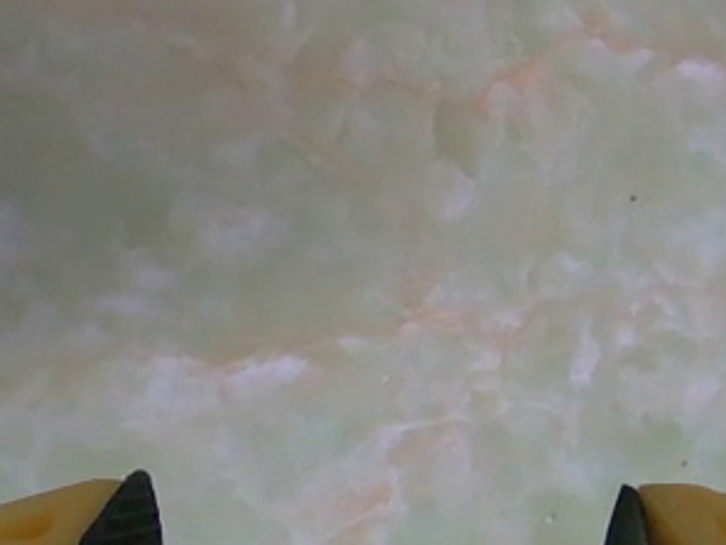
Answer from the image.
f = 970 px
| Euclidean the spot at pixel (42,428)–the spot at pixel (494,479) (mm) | 103 |
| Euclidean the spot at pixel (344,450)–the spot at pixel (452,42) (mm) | 103 |
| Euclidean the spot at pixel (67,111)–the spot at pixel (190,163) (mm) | 28 |
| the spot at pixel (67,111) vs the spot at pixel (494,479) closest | spot at pixel (67,111) |
